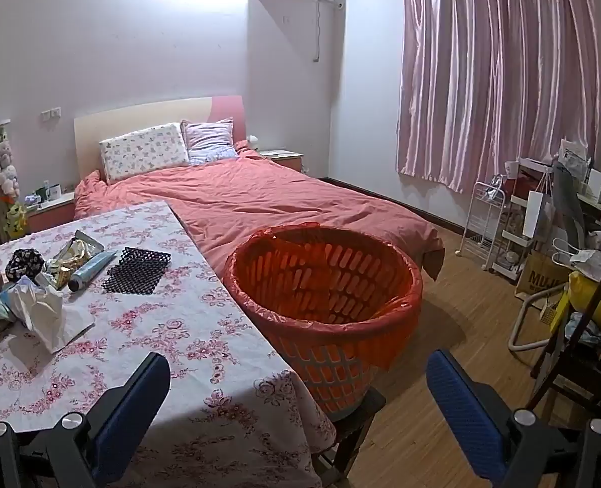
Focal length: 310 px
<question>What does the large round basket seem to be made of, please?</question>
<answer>Plastic</answer>
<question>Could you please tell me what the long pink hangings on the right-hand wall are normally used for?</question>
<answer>Covering a window</answer>
<question>How much farther into the scene does the coral cover @ x=280, y=200 lie than the pink floral cloth @ x=180, y=341? In cm, please. Answer in a sentence.</question>
<answer>It's 121.3 cm farther away.</answer>
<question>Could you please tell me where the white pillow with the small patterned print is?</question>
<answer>It is on the bed, next to a striped pillow.</answer>
